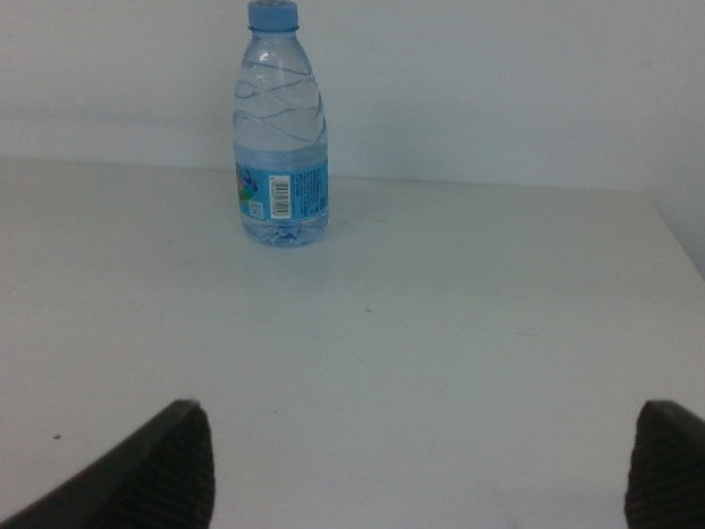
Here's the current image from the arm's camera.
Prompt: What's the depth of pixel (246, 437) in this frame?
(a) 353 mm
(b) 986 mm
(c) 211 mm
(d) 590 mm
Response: a

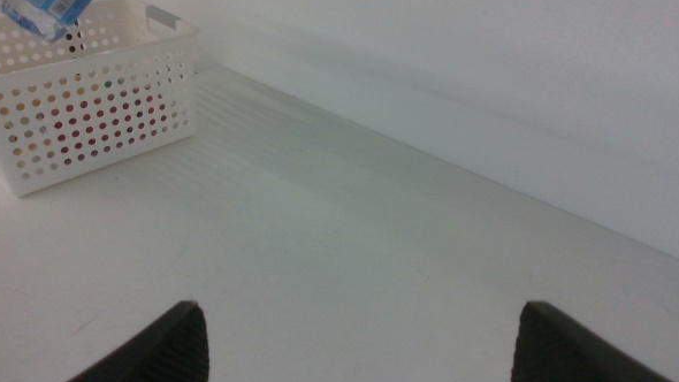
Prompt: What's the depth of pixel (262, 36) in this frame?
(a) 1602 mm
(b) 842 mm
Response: b

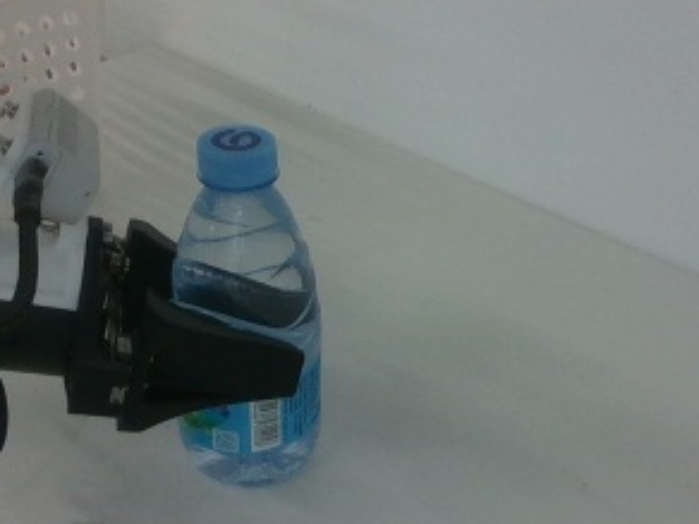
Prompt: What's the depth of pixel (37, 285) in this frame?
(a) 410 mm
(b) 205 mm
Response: a

